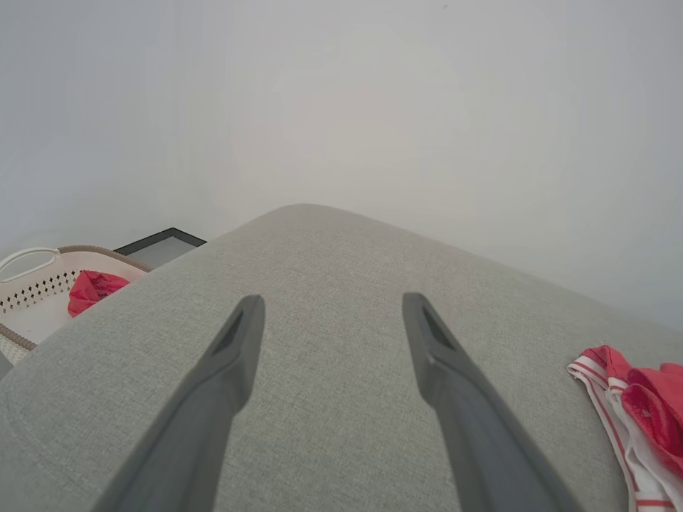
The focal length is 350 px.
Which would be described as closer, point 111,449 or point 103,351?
point 111,449

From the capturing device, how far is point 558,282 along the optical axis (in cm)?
73.0

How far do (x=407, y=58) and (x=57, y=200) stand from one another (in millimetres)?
779

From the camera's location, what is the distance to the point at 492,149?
689 millimetres

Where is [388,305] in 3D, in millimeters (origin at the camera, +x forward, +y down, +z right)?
(345, 49, 47)

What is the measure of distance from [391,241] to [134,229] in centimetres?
80.1

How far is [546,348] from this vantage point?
1.087 feet

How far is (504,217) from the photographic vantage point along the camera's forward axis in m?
0.728

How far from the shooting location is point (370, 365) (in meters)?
0.276

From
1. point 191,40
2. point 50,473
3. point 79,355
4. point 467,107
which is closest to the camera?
point 50,473

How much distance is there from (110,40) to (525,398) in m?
0.934

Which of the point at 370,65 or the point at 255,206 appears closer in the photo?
the point at 370,65

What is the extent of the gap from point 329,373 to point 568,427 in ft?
0.613

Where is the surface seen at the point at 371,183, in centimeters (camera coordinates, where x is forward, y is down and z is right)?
(80.7, -16.4, 6.8)

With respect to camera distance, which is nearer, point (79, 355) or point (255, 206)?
point (79, 355)

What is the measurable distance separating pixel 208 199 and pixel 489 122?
74.8cm

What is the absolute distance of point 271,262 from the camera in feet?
1.283

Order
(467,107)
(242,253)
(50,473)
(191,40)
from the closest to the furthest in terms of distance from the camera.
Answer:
(50,473) < (242,253) < (467,107) < (191,40)

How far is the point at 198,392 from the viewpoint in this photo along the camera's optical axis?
0.070m

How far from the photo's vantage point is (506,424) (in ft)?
0.202

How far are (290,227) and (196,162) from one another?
2.066ft

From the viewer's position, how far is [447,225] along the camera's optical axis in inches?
30.59

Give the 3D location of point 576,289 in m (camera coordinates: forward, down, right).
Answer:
(0.722, 0.071, 0.492)
